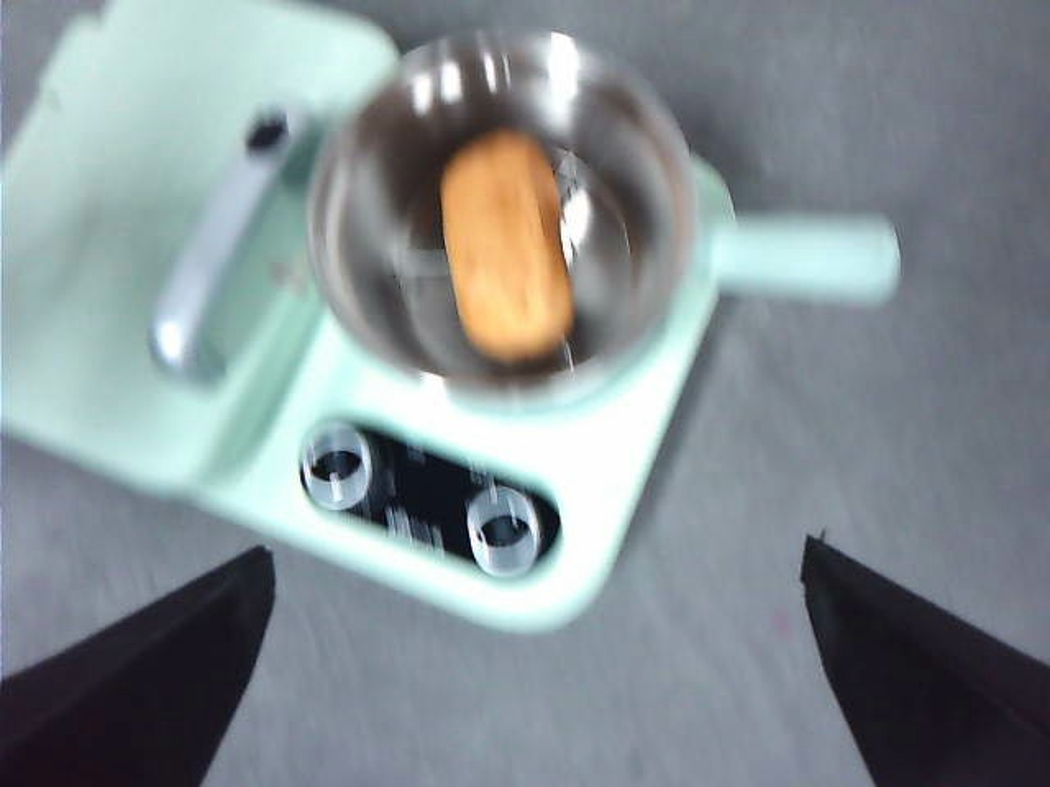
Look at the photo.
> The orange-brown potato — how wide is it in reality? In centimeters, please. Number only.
4.5
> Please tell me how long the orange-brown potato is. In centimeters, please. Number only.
9.7
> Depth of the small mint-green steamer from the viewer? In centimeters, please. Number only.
35.9
